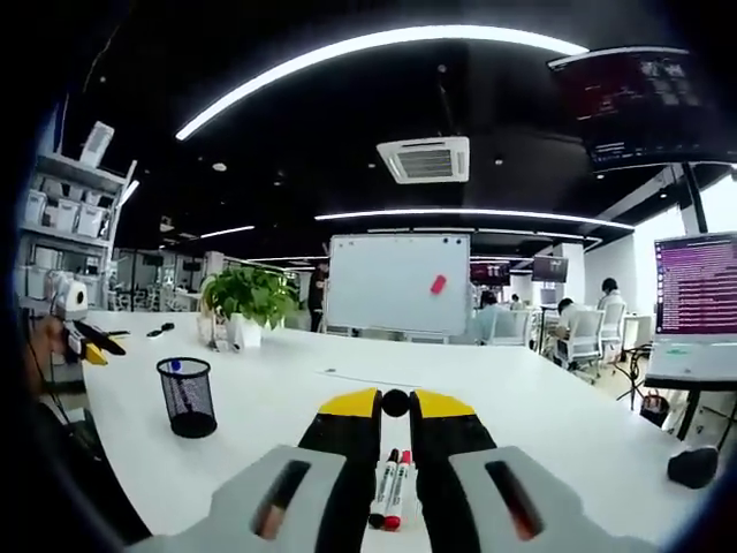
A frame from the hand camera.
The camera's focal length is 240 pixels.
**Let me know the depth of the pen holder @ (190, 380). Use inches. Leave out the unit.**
8.5

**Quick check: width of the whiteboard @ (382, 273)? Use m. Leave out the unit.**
0.586

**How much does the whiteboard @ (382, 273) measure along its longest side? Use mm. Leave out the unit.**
899

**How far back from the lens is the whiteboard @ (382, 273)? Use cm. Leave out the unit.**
151.3

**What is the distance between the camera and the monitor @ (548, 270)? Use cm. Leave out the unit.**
283.2

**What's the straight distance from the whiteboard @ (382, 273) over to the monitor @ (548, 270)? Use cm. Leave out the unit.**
263.3

